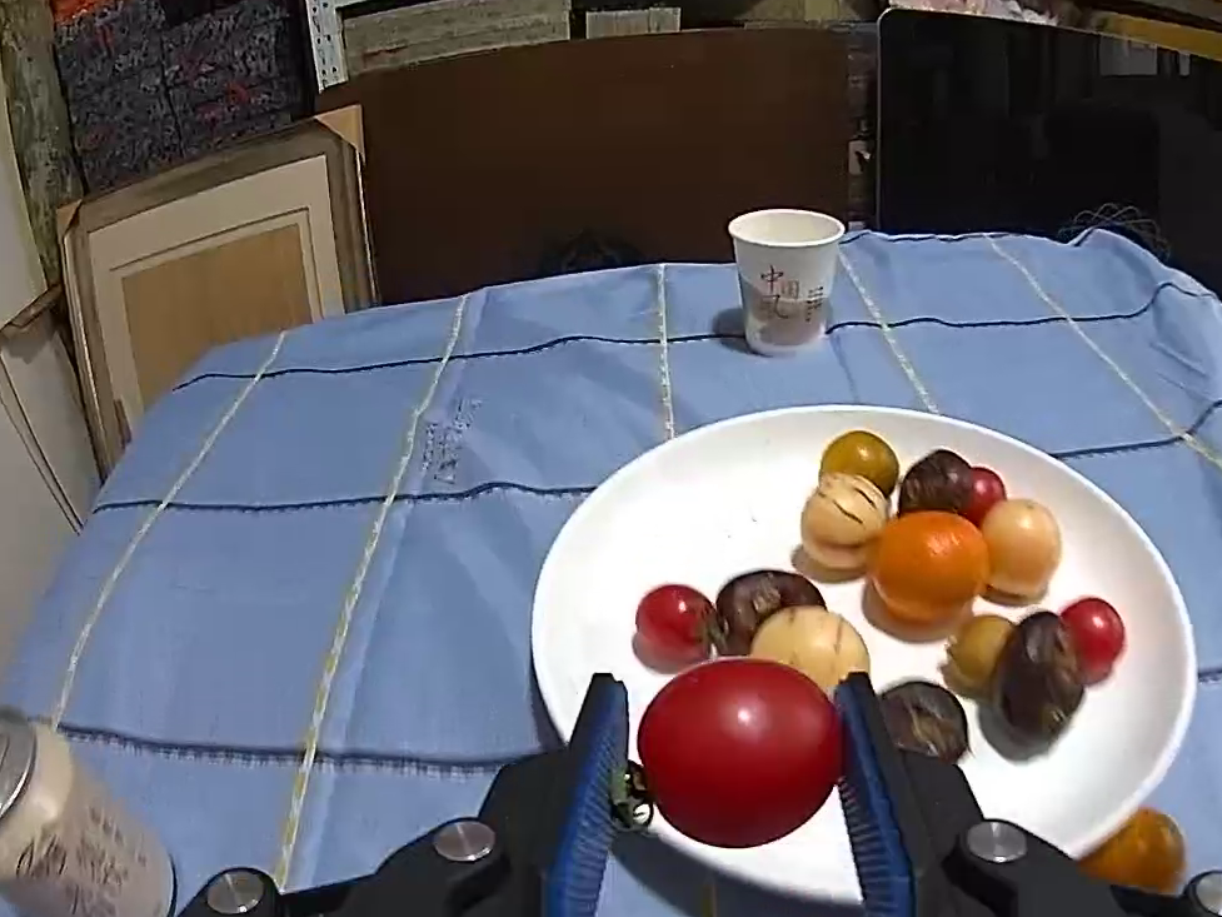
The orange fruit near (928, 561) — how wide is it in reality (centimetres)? 4.7 cm
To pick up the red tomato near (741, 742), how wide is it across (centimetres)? 2.8 cm
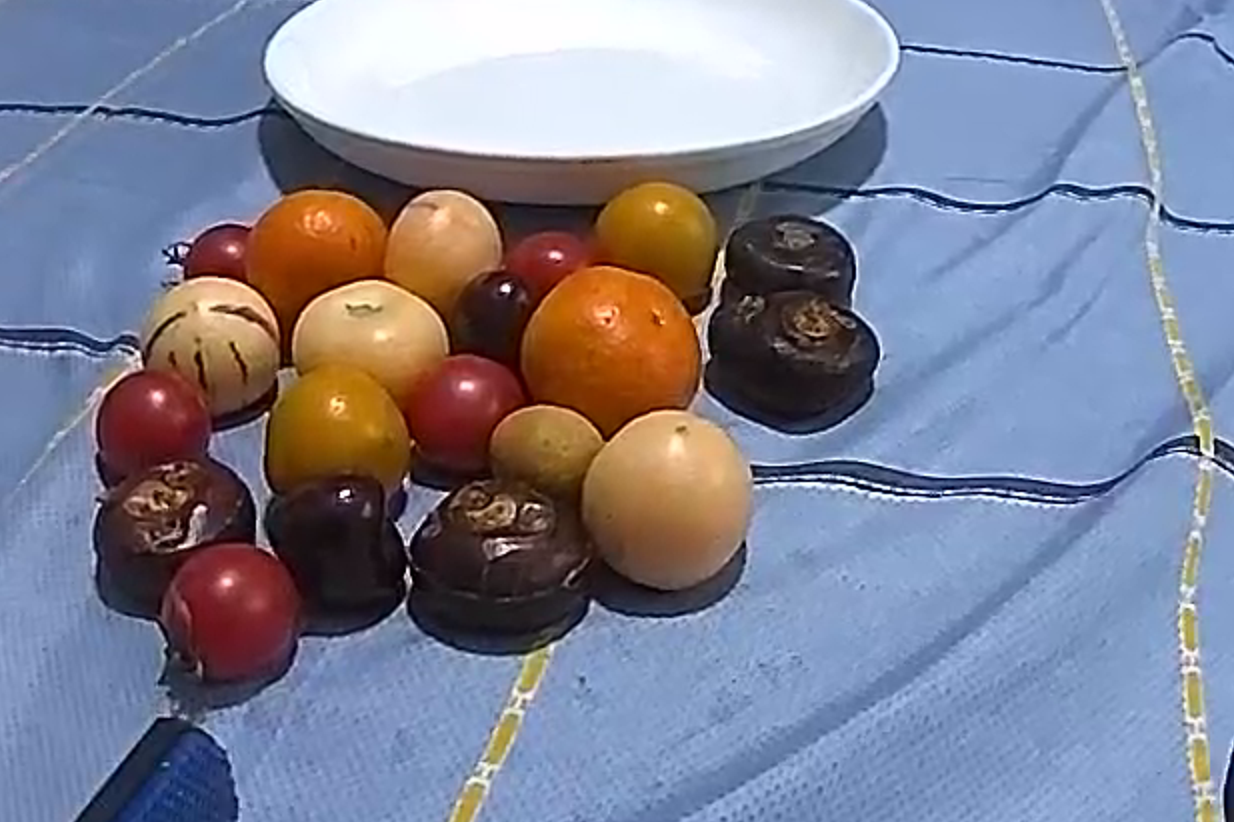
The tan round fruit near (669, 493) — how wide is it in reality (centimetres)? 3.9 cm
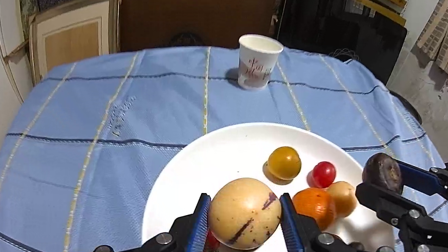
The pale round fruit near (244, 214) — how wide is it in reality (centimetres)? 3.5 cm
